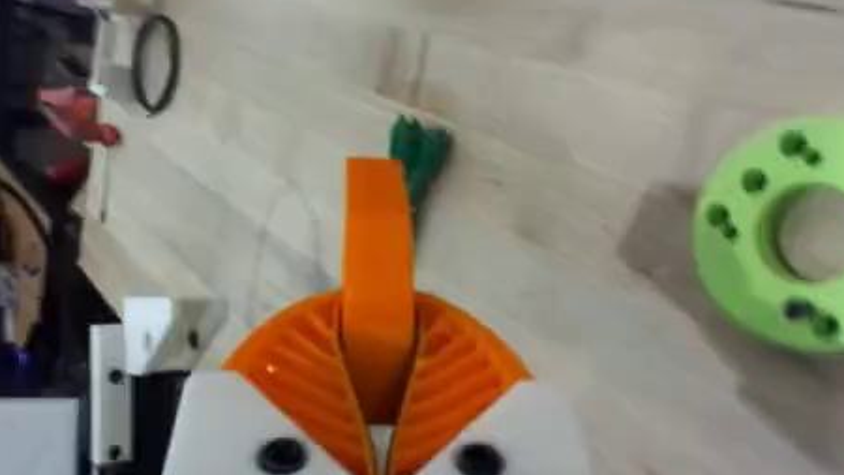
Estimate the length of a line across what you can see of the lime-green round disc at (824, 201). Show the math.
Physical size ~ 8.8 cm
Opposite edges: (824, 117), (824, 352)
Size in pixels = 352 - 117 = 235 px
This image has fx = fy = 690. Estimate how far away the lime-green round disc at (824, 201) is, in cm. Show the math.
Depth = focal length * physical size / size in pixels = 690 * 8.8 / 235 = 25.8 cm
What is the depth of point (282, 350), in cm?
17.1
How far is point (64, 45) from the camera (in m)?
2.60
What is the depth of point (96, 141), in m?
0.87
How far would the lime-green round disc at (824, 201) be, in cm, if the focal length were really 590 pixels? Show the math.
Depth = focal length * physical size / size in pixels = 590 * 8.8 / 235 = 22.1 cm
